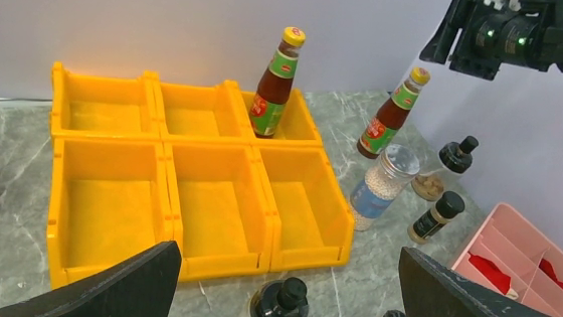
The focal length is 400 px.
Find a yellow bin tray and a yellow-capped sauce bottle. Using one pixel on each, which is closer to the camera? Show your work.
Yellow bin tray: pixel (110, 211), depth ≈ 50.4 cm
Yellow-capped sauce bottle: pixel (275, 84), depth ≈ 59.7 cm
Compare the depths: 50.4 < 59.7
Answer: yellow bin tray
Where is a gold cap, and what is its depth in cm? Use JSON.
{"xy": [293, 35], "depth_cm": 55.3}
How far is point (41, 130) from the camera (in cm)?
54.1
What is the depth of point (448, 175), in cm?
72.6
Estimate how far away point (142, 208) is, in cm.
52.4
